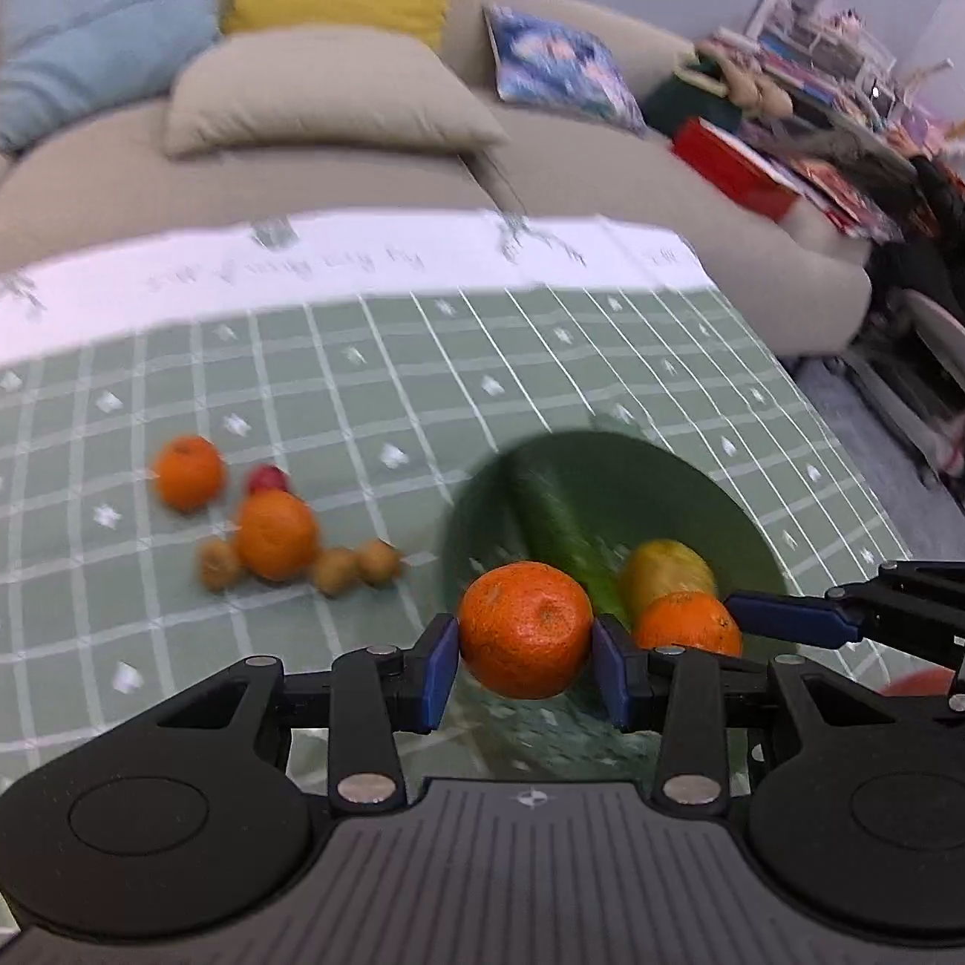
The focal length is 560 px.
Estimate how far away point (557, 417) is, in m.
0.419
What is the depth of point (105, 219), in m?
0.399
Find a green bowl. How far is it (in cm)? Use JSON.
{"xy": [685, 491], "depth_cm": 32.6}
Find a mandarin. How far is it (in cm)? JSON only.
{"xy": [525, 628], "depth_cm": 14.6}
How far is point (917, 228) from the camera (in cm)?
124.1
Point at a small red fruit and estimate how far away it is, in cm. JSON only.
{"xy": [267, 479], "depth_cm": 28.5}
